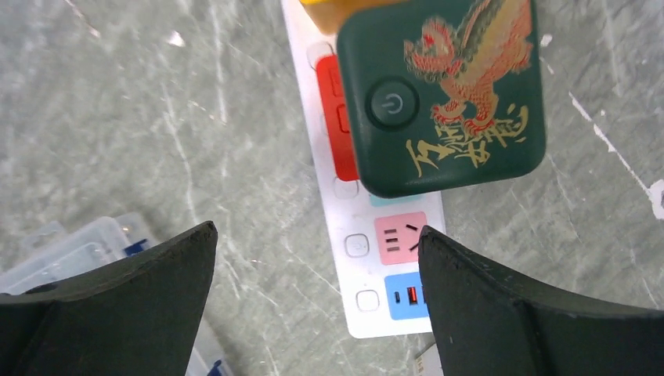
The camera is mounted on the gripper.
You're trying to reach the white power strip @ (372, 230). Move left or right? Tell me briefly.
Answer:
With the gripper as reference, the white power strip @ (372, 230) sits to the right.
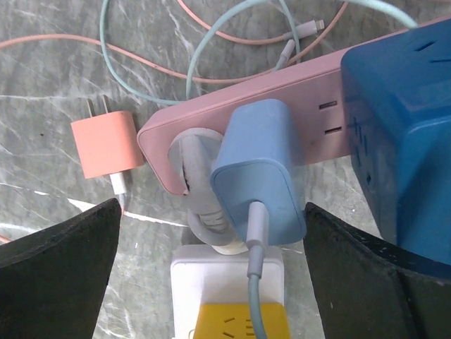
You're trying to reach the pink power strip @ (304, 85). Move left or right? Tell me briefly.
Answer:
With the gripper as reference, the pink power strip @ (304, 85) sits to the right.
